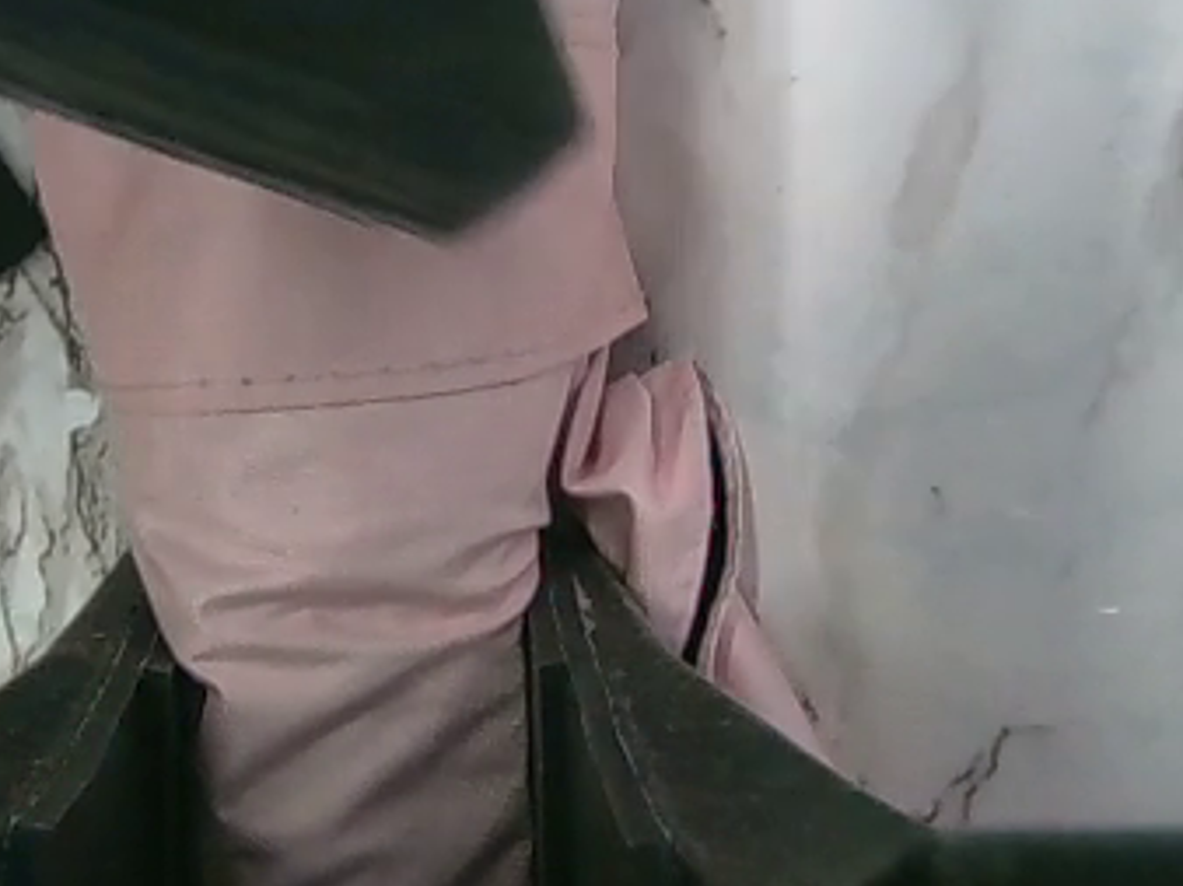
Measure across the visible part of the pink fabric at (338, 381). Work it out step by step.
Actual span ≈ 4.9 cm
Edges: (108, 429), (643, 318)
Apparent span = sqrt((643 - 108)^2 + (429 - 318)^2) = 546 px
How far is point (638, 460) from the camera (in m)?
0.126
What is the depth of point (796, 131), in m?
0.134
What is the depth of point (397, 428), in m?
0.110
